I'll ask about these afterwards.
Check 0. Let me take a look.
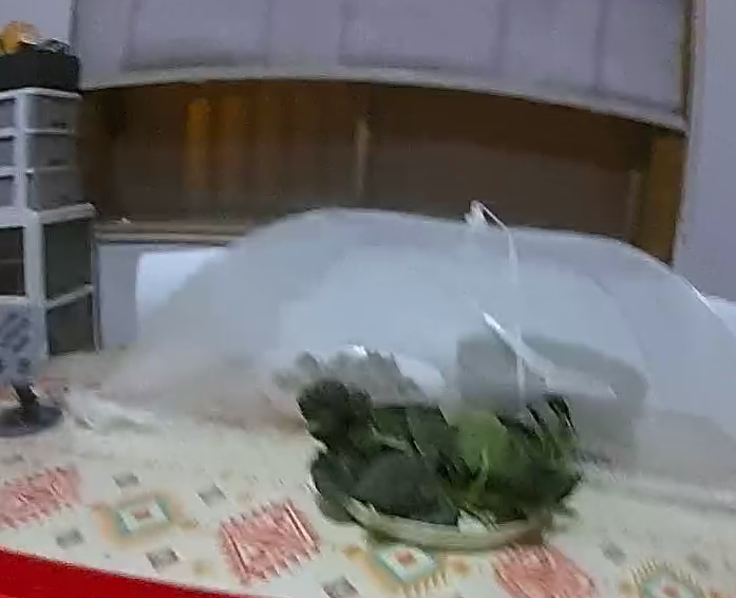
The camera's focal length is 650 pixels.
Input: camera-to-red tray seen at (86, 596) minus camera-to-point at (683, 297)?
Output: Approx. -279 mm
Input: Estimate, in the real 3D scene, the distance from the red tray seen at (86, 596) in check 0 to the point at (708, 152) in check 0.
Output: Approx. 1571 mm
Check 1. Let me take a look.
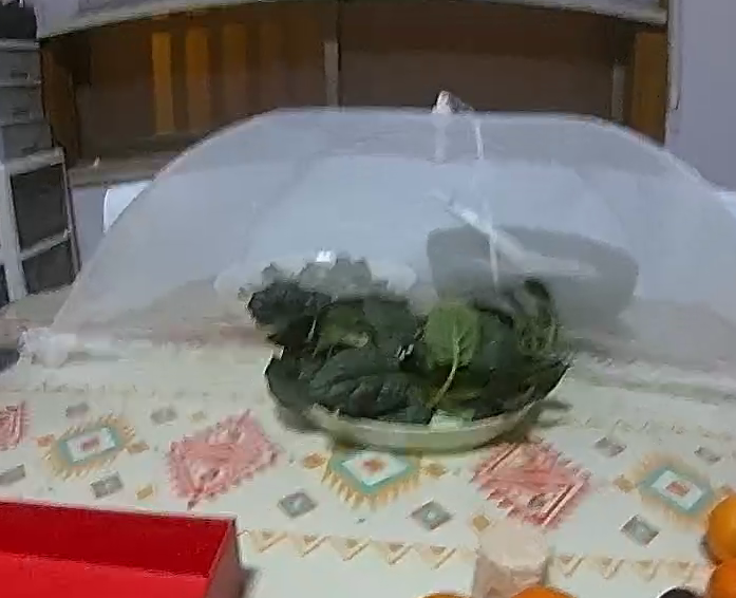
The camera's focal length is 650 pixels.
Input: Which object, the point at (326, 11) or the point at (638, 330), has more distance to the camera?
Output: The point at (326, 11)
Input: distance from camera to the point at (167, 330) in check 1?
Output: Approx. 538 mm
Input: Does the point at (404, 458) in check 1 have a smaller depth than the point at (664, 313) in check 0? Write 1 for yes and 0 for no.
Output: 1
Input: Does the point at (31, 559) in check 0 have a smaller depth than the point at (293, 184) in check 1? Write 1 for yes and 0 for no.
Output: 1
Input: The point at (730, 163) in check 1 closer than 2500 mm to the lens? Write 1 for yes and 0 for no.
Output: 1
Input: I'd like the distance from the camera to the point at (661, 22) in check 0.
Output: Approx. 1366 mm
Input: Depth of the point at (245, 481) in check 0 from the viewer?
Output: Approx. 474 mm
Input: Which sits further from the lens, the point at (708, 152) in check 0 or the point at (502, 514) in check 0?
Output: The point at (708, 152) in check 0
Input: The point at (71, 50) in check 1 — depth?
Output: Approx. 1573 mm
